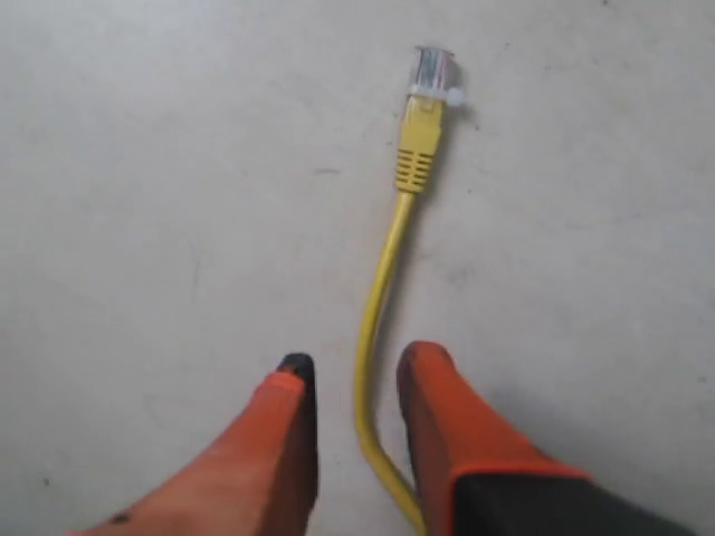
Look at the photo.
lens-to-point x=351, y=318 distance: 17.0 cm.
lens-to-pale table seen at x=135, y=169 distance: 16.9 cm.
point x=45, y=279 range from camera: 17.4 cm.
point x=634, y=459 depth estimate: 16.9 cm.
camera-to-point x=223, y=302 distance: 17.1 cm.
the pale table seen at x=135, y=169 to point x=351, y=318 dist: 8.0 cm.
